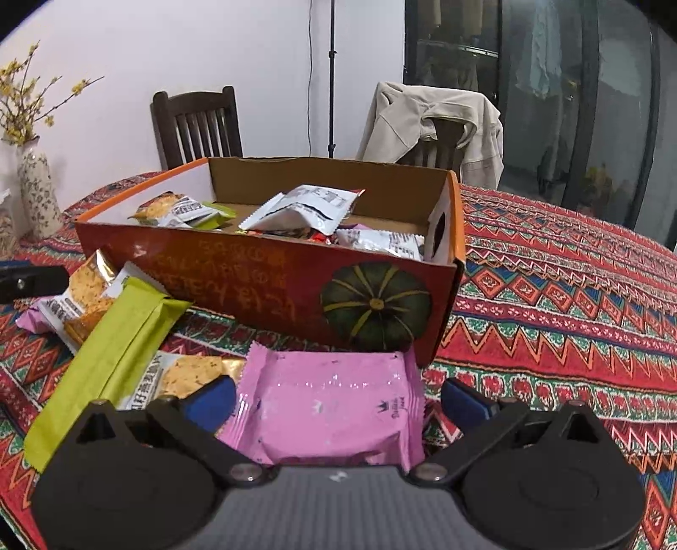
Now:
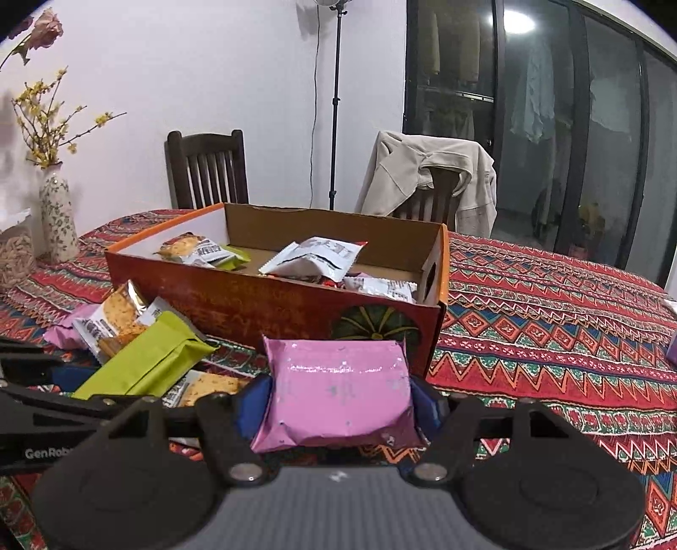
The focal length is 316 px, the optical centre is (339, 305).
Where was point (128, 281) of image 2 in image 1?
[96, 252]
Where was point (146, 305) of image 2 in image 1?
[115, 275]
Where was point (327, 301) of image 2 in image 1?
[315, 259]
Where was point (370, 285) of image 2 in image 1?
[367, 239]
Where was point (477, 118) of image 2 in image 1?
[481, 73]
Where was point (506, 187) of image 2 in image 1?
[510, 143]
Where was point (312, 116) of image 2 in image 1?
[307, 70]
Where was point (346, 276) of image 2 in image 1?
[339, 228]
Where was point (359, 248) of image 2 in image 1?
[354, 195]
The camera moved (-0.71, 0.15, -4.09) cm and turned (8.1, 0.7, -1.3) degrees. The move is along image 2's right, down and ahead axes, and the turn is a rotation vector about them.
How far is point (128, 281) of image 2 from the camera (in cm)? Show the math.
Same point in image 1: (96, 252)
Lens distortion: too large to triangulate
Depth: about 24.8 cm
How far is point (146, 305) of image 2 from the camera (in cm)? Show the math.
Same point in image 1: (115, 275)
Lens distortion: too large to triangulate
Depth: about 25.6 cm
